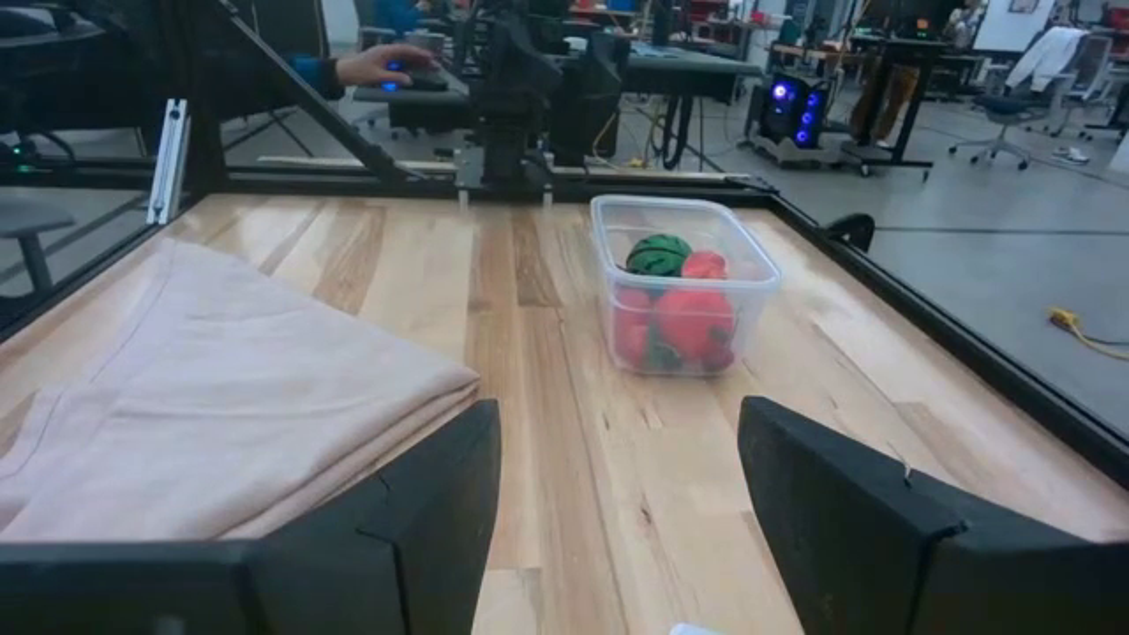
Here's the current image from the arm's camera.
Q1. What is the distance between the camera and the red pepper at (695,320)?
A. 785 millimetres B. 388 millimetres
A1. B.

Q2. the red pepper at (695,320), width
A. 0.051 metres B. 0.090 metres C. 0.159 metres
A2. A.

